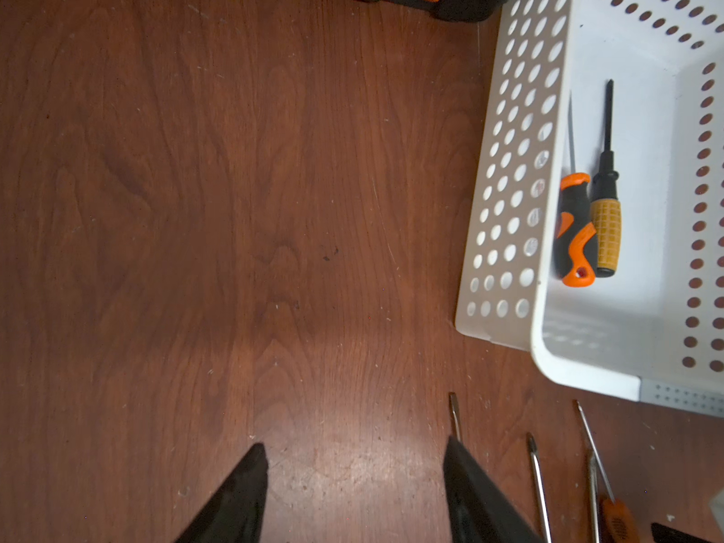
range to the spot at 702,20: 25.1 cm.
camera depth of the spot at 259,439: 18.3 cm.
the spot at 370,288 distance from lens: 20.8 cm.
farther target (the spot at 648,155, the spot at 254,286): The spot at 648,155.
